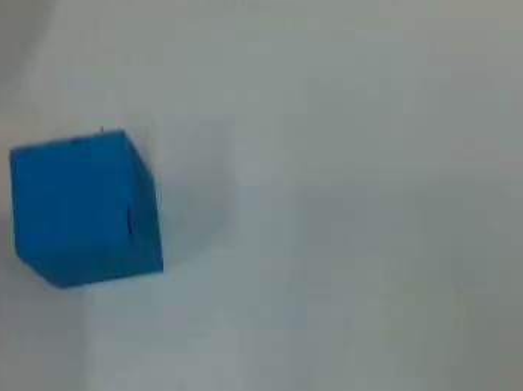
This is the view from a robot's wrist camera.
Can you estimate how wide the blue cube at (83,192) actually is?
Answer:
Around 6.4 cm
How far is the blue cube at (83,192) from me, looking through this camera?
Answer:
Around 37.9 cm
